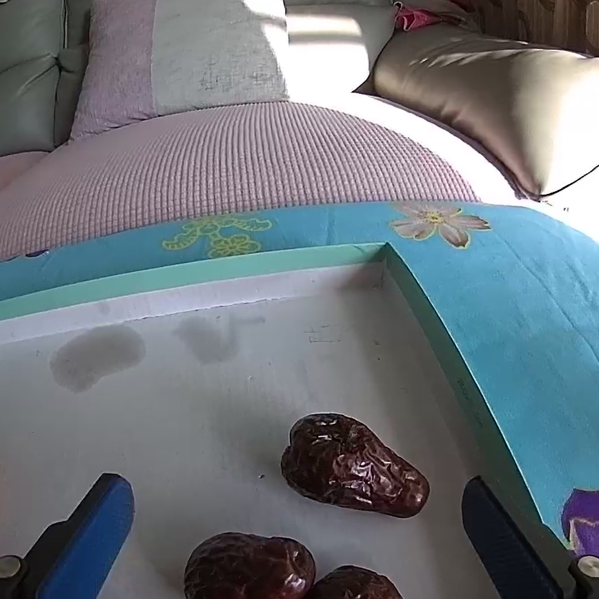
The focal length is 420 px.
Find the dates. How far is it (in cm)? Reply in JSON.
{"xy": [352, 466], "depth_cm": 14.1}
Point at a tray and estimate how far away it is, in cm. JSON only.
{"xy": [173, 397], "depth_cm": 19.9}
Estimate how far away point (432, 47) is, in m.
0.597
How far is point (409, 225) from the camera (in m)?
0.305
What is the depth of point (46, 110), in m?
0.710
